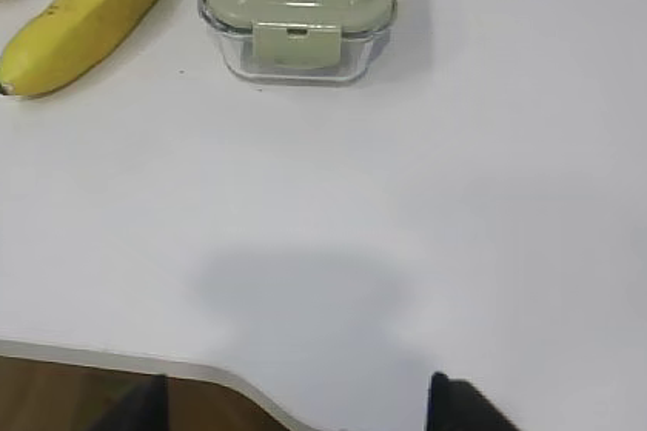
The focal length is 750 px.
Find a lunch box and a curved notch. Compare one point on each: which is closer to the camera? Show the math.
Lunch box: at (299, 2), depth ≈ 39.1 cm
Curved notch: at (270, 402), depth ≈ 33.5 cm
Depths: 33.5 < 39.1
Closer: curved notch
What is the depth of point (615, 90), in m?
0.45
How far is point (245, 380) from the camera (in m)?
0.34
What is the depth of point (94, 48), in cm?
43.2
